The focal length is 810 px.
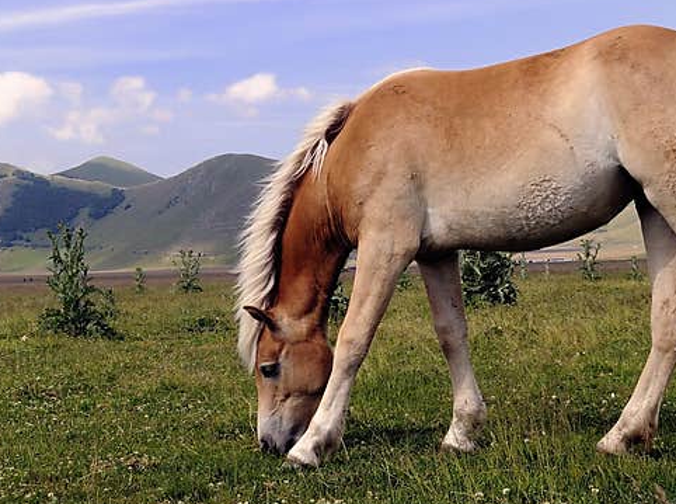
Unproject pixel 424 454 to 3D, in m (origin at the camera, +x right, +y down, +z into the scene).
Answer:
(0.79, 1.88, 7.81)

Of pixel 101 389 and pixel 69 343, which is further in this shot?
pixel 69 343

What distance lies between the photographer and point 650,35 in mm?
7202

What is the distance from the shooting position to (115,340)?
19.6 meters

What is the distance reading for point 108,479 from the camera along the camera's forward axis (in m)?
7.51

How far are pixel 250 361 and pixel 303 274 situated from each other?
1029mm

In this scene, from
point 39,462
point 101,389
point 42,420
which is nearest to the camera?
point 39,462

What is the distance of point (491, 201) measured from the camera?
7.23m

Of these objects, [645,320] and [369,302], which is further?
[645,320]

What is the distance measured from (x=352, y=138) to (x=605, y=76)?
2225mm

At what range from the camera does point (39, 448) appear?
8.87 meters

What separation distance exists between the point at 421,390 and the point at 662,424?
11.1 ft

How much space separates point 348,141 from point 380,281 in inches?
55.4

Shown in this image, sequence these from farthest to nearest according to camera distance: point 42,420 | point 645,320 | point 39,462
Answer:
point 645,320 > point 42,420 > point 39,462

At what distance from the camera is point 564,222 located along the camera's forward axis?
285 inches

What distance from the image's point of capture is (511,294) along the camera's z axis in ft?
77.1

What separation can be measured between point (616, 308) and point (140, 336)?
11.4 meters

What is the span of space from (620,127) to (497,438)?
3.14m

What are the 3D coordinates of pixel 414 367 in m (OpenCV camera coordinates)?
(1.20, 1.84, 13.35)

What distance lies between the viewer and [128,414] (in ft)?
35.1

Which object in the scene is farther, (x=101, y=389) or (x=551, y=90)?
(x=101, y=389)

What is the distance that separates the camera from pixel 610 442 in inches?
294

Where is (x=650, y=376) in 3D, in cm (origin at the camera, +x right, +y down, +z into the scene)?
(274, 110, 761)
